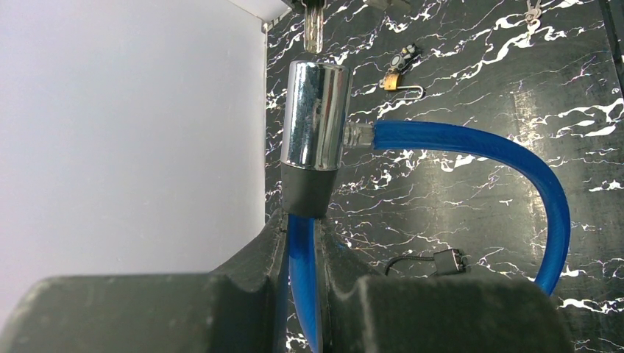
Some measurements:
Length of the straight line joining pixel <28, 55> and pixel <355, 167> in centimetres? ~65.3 centimeters
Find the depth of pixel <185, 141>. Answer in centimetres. ~76.2 centimeters
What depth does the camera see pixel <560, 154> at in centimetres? ~39.0 centimeters
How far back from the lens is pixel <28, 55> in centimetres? ~58.8 centimeters
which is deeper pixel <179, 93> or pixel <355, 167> pixel <179, 93>
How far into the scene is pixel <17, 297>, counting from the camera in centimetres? ~52.5 centimeters
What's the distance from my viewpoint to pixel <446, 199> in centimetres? ~49.0 centimeters
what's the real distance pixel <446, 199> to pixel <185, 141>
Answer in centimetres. ~58.8 centimeters
